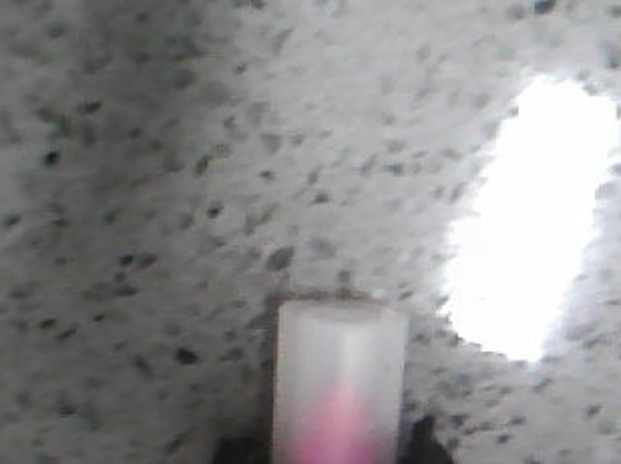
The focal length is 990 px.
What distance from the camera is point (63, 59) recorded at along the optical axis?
0.387ft

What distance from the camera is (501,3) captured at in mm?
118

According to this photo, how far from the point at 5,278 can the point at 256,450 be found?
3.8cm

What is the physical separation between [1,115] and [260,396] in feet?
0.15

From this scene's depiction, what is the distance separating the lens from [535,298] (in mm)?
122

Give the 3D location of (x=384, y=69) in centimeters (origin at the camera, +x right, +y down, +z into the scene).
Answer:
(0.9, -1.9, 11.8)

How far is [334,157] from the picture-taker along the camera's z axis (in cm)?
12.0

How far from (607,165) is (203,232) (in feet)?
0.16

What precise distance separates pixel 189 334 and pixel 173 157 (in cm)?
2.2

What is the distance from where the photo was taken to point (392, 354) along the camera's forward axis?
0.11 metres

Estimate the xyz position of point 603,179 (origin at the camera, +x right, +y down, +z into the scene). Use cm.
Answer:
(3.6, -0.6, 12.0)

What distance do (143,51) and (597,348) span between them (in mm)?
66

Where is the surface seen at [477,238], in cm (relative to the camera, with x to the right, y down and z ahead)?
(2.0, 0.1, 12.1)

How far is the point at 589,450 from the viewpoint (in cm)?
12.4

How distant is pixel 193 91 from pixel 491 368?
0.05 metres

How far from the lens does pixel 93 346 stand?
12.2 centimetres

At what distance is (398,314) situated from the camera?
11.4 cm

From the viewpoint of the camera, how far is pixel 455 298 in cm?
12.2
